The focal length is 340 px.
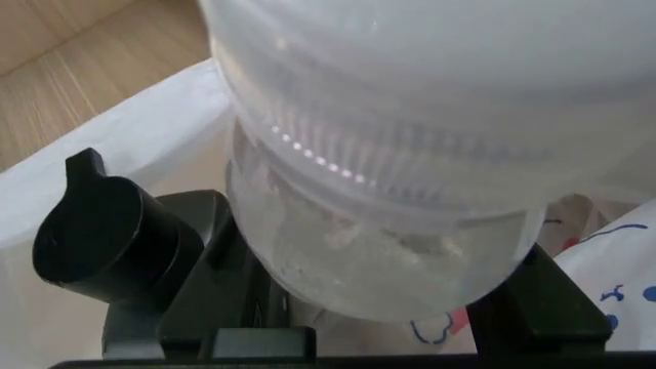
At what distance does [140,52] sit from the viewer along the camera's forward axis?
33.8 centimetres

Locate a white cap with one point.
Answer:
[390,154]

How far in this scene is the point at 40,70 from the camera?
0.34m

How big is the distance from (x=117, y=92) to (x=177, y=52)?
6.9 cm

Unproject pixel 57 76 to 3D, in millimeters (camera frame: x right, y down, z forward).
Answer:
(-269, -107, 333)

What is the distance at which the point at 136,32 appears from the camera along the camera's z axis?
1.196ft

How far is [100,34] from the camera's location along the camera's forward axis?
37.1cm

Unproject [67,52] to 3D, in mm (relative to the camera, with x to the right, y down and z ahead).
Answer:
(-279, -140, 358)

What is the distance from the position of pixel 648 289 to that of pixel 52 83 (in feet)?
1.55

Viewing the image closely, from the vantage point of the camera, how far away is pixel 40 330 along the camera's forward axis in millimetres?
183

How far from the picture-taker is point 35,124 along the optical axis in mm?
291

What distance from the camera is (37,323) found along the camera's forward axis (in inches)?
7.25

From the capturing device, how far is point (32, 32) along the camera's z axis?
15.09 inches

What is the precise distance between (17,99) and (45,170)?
281 mm
